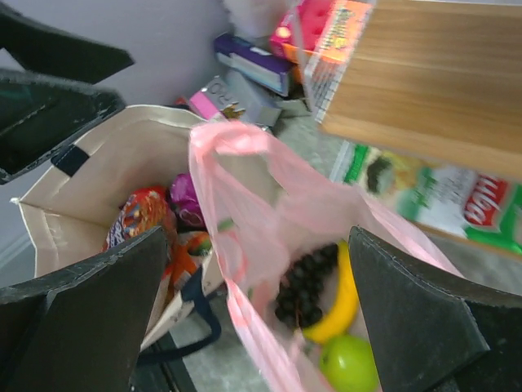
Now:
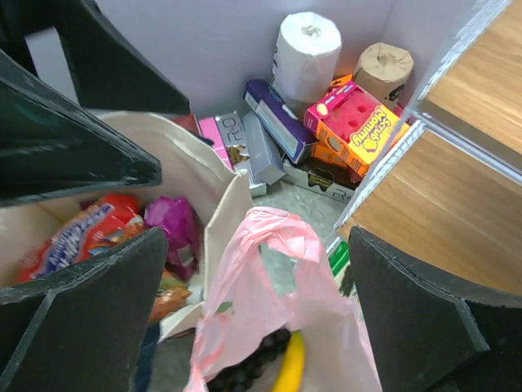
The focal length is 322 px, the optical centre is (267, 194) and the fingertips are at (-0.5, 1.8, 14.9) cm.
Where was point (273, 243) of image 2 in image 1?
[221, 149]
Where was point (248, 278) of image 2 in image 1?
[226, 190]
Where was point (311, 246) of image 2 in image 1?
[258, 139]
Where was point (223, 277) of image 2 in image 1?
[202, 195]
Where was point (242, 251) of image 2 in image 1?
[201, 166]
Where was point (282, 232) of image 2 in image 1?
[225, 137]
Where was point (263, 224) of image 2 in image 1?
[206, 135]
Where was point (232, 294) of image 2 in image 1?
[224, 210]
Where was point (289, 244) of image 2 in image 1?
[235, 144]
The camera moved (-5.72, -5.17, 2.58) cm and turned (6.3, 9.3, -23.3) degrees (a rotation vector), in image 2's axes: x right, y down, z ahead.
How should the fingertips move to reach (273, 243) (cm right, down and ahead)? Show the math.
Same point in image 1: (221, 149)
Lens distortion: small
Without the rotation = (221, 149) rotated by (-6.3, -9.3, 23.3) degrees = (183, 158)
Disparity in x = 183 - 273 = -90 px
Pixels from centre = 183 - 267 = -84 px
Depth = (focal length × move right - pixels from centre × move ahead) / disparity = (322 × (-5.72) - (-84) × 2.58) / (-90) = (-1841.84 - (-216.72)) / (-90) = -1625.12 / (-90) = 18.1 cm
Right of the camera = (x - centre x) × depth / focal length = (273 - 267) × 18.1 / 322 = 0.3 cm
Down from the camera = (y - centre y) × depth / focal length = (243 - 194) × 18.1 / 322 = 2.8 cm
Offset = (right, down, depth) - fingertips = (0.3, 2.8, 18.1) - (-0.5, 1.8, 14.9) = (0.8, 1.0, 3.2) cm
Between the fingers? no
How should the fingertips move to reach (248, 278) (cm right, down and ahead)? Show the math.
Same point in image 1: (226, 190)
Lens distortion: small
Without the rotation = (226, 190) rotated by (-6.3, -9.3, 23.3) degrees = (171, 198)
Disparity in y = 198 - 278 = -80 px
Pixels from centre = 198 - 194 = 4 px
Depth = (focal length × move down - pixels from centre × move ahead) / disparity = (322 × (-5.17) - 4 × 2.58) / (-80) = (-1664.74 - 10.32) / (-80) = -1675.06 / (-80) = 20.9 cm
Right of the camera = (x - centre x) × depth / focal length = (248 - 267) × 20.9 / 322 = -1.2 cm
Down from the camera = (y - centre y) × depth / focal length = (278 - 194) × 20.9 / 322 = 5.5 cm
Offset = (right, down, depth) - fingertips = (-1.2, 5.5, 20.9) - (-0.5, 1.8, 14.9) = (-0.7, 3.7, 6.0) cm
Between the fingers? no
